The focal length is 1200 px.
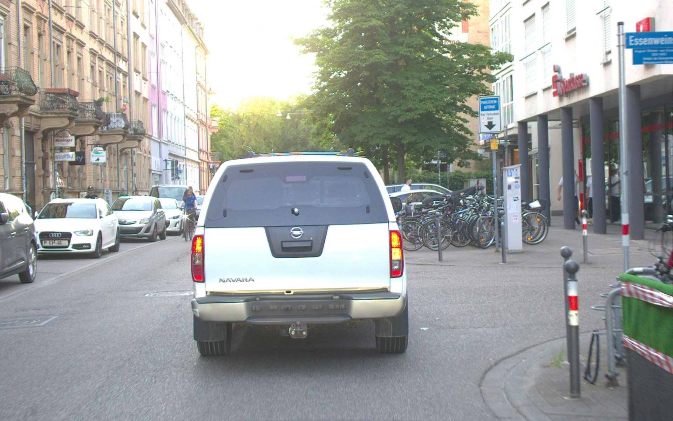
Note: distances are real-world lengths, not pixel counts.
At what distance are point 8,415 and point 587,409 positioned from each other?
3972 mm

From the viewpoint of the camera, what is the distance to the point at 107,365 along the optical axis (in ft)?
34.3

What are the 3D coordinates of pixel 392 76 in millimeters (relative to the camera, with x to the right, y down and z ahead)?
(2046, -4582, 42648)

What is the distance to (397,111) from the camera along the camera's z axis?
4414 centimetres

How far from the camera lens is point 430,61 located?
45.2 m

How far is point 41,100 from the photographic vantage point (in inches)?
1471

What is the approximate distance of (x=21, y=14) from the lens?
40020mm

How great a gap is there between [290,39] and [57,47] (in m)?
8.85

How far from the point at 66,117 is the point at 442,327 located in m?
33.7

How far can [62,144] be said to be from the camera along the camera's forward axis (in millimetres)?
46038

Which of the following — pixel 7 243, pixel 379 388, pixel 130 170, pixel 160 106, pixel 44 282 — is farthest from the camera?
pixel 160 106

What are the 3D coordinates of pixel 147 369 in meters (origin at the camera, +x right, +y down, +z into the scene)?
(-1.56, 1.36, 10.07)

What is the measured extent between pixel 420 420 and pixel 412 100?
117 feet

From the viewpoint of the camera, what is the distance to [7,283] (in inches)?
737

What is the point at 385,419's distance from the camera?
7.98 m

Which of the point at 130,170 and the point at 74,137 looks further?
the point at 130,170

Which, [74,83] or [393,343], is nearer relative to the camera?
[393,343]

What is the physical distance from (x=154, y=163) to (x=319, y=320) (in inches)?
2490

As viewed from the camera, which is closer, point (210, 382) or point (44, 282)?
point (210, 382)

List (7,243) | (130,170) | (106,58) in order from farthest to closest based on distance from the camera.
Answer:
(130,170) > (106,58) > (7,243)

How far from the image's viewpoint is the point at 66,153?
152 feet

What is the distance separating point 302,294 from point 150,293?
8.76 metres

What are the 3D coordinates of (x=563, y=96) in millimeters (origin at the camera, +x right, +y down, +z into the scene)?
(6178, -2930, 32306)
